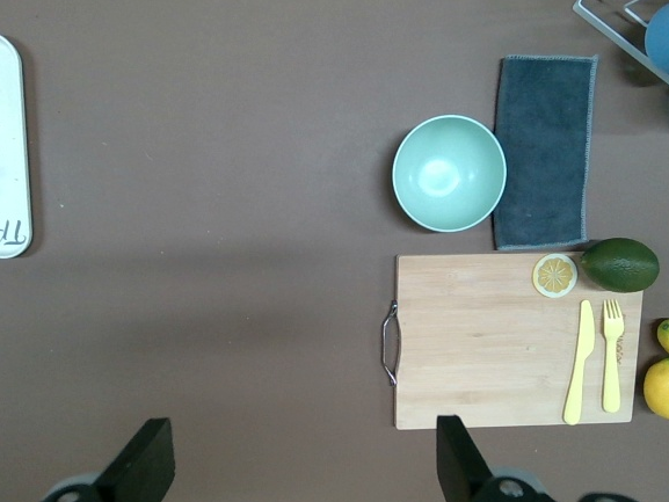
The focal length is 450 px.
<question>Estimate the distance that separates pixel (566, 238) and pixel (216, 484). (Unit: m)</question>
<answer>0.575</answer>
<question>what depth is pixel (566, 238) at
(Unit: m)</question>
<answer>0.580</answer>
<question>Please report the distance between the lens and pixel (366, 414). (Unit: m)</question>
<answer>0.602</answer>
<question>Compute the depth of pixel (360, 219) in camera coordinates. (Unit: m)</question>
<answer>0.572</answer>
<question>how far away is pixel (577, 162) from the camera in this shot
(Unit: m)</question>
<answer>0.570</answer>
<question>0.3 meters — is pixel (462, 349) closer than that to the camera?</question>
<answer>No.</answer>
